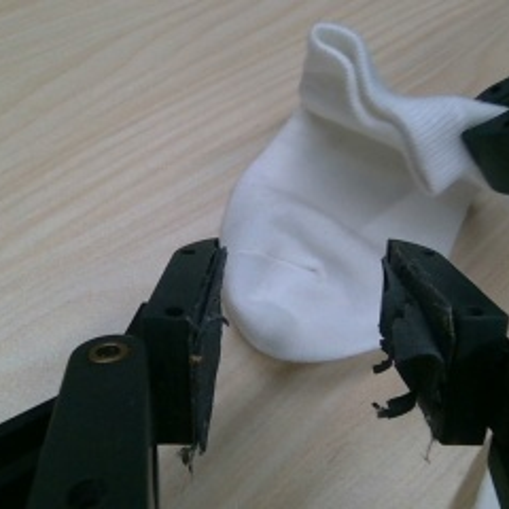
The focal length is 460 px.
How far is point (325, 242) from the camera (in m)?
0.160
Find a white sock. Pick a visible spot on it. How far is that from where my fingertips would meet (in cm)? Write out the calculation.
Where the fingertips would meet: pixel (307, 281), depth: about 11.2 cm
White sock: pixel (363, 177), depth: about 16.9 cm
Ahead = object depth - fingertip depth = 16.9 - 11.2 = 5.7 cm
Right of the fingertips: about 2.6 cm
Down from the fingertips: about -3.5 cm
Straight-line distance = sqrt(ahead^2 + right^2 + down^2) = sqrt(5.7^2 + 2.6^2 + (-3.5)^2) = 7.2 cm
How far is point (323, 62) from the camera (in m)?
0.129
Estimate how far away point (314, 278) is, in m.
0.152
